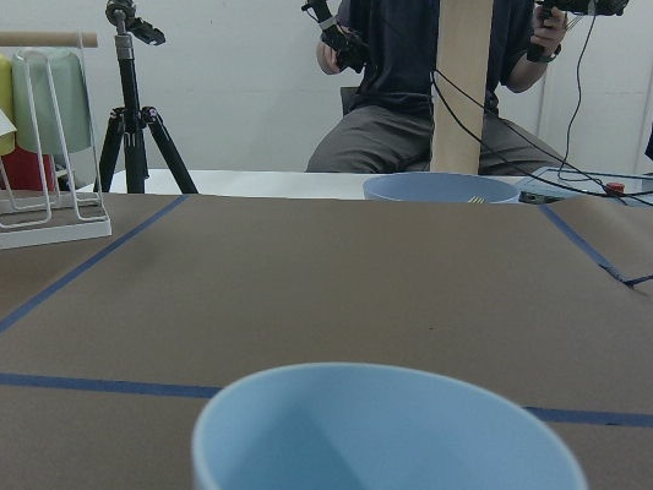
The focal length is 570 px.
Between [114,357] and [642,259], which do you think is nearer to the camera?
[114,357]

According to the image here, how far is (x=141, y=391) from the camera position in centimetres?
27.7

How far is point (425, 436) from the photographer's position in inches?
6.64

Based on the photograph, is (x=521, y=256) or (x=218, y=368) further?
(x=521, y=256)

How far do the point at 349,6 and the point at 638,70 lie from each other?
140.4 centimetres

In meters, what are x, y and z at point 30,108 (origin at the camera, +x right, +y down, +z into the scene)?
(-0.258, -0.119, 0.491)

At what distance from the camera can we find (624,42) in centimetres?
231.5

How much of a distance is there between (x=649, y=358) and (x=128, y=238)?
1.348ft

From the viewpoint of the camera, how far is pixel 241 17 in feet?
7.688

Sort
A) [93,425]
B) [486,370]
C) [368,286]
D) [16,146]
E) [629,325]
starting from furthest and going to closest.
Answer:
1. [16,146]
2. [368,286]
3. [629,325]
4. [486,370]
5. [93,425]

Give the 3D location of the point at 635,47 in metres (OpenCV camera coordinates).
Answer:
(1.233, -0.791, 2.318)

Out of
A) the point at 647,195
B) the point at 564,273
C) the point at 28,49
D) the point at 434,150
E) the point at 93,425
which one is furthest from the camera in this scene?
the point at 434,150

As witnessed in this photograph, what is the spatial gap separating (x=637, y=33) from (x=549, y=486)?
2623 mm

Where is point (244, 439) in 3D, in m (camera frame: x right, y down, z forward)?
(-0.023, 0.054, 0.157)

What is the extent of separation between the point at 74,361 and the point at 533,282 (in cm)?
31.0

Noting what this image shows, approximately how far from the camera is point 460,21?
1133 millimetres

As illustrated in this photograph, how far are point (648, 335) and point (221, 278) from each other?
0.280 m

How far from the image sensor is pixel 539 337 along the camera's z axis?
1.096 ft

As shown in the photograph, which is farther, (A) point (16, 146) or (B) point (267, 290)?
(A) point (16, 146)

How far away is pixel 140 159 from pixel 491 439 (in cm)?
73.3

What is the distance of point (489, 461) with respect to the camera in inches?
6.13

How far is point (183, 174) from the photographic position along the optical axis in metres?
0.866

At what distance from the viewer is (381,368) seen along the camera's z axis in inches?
6.88
